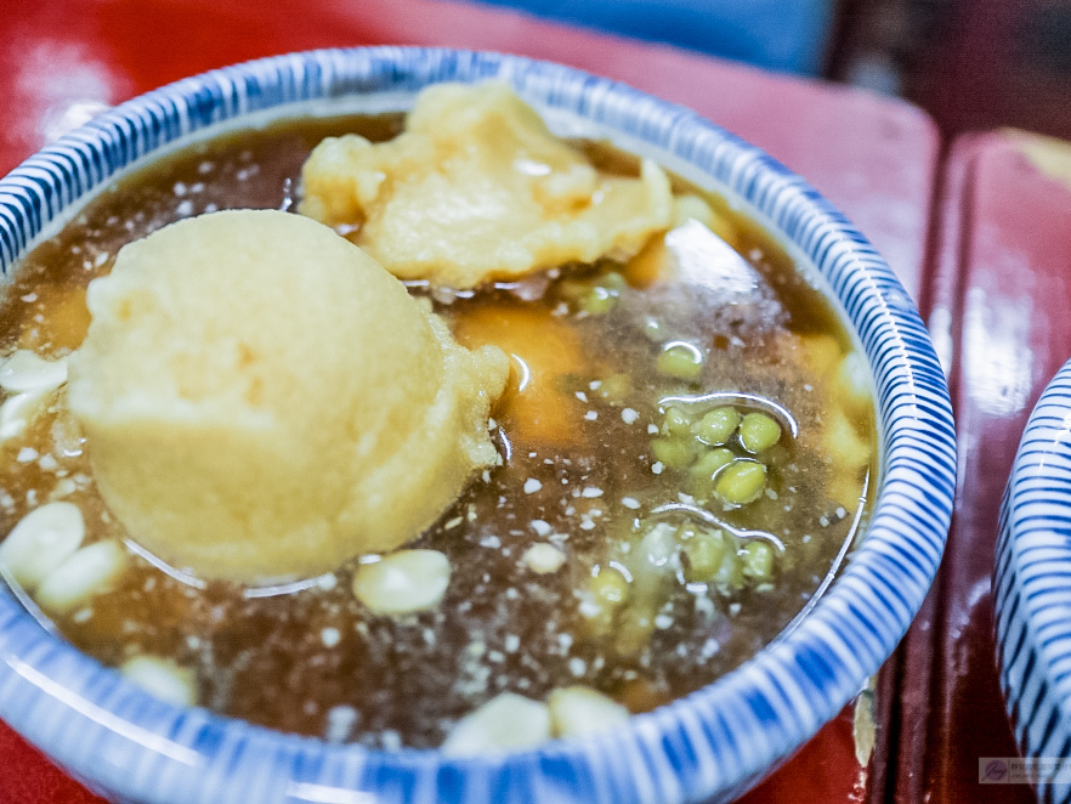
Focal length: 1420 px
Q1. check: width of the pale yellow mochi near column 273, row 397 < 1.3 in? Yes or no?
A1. No

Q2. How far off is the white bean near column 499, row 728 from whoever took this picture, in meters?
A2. Estimated at 0.174 m.

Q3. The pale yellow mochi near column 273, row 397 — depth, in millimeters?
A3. Approximately 184 mm.

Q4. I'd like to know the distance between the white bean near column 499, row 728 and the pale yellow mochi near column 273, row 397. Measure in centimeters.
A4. approx 5.1 cm

